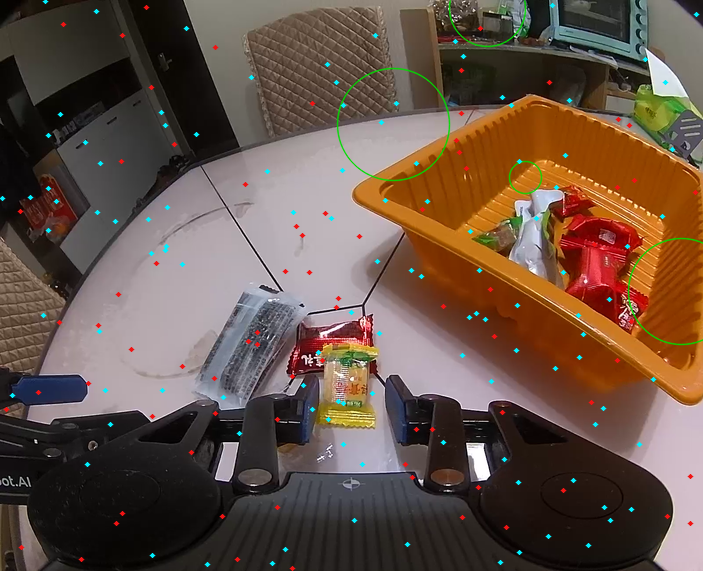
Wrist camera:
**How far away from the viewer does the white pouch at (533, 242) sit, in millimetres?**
188 millimeters

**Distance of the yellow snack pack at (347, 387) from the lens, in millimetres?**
167 millimeters

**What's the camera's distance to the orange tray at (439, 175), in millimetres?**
213 millimeters

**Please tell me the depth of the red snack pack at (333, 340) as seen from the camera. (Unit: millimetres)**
188 millimeters

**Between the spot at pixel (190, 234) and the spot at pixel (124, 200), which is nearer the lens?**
The spot at pixel (190, 234)

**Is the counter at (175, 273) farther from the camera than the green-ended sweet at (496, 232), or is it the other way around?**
The counter

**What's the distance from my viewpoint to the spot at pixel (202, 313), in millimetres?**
247 millimeters

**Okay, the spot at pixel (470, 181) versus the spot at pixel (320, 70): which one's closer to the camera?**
The spot at pixel (470, 181)

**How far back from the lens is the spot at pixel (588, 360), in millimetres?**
137 millimeters

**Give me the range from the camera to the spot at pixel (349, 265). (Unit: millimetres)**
246 millimeters

